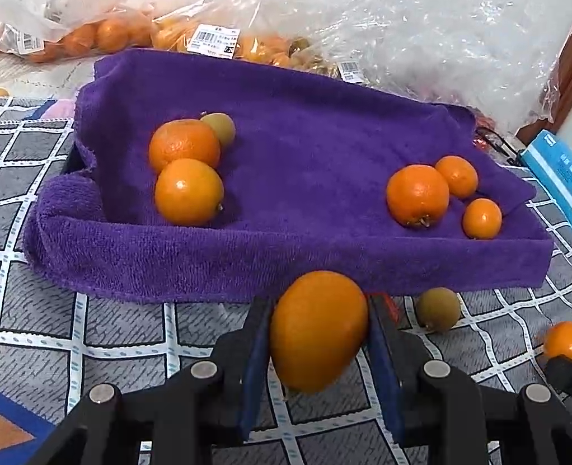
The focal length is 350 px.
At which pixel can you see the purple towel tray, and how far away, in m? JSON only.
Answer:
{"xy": [296, 265], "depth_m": 0.145}

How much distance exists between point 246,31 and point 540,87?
0.458 meters

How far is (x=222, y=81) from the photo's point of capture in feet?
0.882

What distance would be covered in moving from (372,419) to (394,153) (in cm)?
23.3

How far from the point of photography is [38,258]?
123 millimetres

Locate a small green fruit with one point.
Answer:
(219, 126)

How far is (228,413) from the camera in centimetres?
6.9

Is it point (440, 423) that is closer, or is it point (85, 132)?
point (440, 423)

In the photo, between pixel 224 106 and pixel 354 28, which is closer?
pixel 224 106

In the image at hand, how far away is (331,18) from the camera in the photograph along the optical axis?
0.351 m

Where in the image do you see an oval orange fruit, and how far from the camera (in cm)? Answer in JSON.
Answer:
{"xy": [318, 329], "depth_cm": 10.0}

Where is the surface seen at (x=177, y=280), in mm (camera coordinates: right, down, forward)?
(-45, 20, 135)

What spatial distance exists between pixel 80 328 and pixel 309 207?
146 mm

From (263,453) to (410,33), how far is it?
15.93 inches

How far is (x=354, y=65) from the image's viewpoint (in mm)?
349

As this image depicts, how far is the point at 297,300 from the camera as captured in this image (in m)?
0.107

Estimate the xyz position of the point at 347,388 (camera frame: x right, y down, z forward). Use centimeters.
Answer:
(2.6, 6.8, 13.8)

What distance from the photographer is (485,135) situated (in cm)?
39.7

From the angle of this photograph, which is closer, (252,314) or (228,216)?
(252,314)

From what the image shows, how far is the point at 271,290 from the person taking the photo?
5.85 inches
